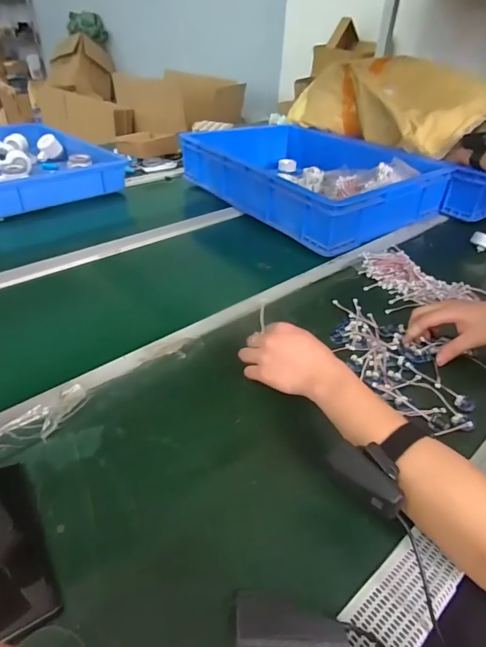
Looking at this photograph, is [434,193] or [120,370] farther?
[434,193]

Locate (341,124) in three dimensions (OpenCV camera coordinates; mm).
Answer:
(294, -591, 1248)

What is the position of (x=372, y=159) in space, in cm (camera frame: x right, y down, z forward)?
(36.8, -46.4, 118.9)

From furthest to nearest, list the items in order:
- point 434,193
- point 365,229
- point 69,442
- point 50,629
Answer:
point 434,193 > point 365,229 > point 69,442 > point 50,629

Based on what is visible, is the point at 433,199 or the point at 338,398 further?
the point at 433,199

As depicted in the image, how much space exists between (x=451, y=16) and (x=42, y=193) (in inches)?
65.24

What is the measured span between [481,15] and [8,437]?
2.00 metres

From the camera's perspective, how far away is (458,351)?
58.5 centimetres

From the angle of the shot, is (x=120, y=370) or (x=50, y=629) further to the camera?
(x=120, y=370)

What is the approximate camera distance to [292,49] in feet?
7.30

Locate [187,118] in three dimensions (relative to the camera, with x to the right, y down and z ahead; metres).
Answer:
(-0.293, -1.091, 2.237)

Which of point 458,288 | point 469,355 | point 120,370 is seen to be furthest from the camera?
point 458,288

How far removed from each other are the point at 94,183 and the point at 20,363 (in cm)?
58.2

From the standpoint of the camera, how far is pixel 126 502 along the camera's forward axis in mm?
404

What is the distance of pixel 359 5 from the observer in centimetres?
194.1

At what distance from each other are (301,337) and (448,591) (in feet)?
0.92

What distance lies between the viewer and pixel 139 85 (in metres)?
2.27

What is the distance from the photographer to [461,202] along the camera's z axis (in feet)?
3.32

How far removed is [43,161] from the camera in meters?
1.25

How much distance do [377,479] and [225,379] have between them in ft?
0.80

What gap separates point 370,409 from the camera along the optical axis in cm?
41.0

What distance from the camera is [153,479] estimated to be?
42.8cm

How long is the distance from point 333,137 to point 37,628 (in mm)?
1291
